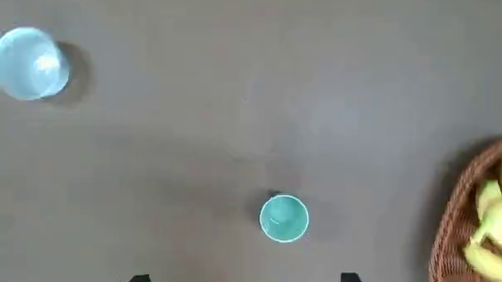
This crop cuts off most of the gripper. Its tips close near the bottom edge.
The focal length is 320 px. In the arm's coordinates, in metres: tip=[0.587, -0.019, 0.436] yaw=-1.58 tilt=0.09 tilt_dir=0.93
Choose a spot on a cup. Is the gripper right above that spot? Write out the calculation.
Cup: pixel (283, 217)
Going straight down, the gripper lands at: (279, 177)
Error right in the picture ≈ 0.008 m
Error up in the picture ≈ -0.073 m
Picture right, in the arm's axes = (cos(yaw), sin(yaw)) = (cos(-1.58), sin(-1.58)) = (-0.009, -1.000)
Picture up, in the arm's axes = (-sin(yaw), cos(yaw)) = (1.000, -0.009)
Move = error right × picture right + error up × picture up = 0.008 × (-0.009, -1.000) + (-0.073) × (1.000, -0.009) = (-0.073, -0.007) m
Target = tip + move = (0.587, -0.019) + (-0.073, -0.007) = (0.514, -0.026) m
Distance to move = √((-0.073)² + (-0.007)²) = 0.073 m
Lined up (within 0.02 m)? 0.073 ≥ 0.02, so no
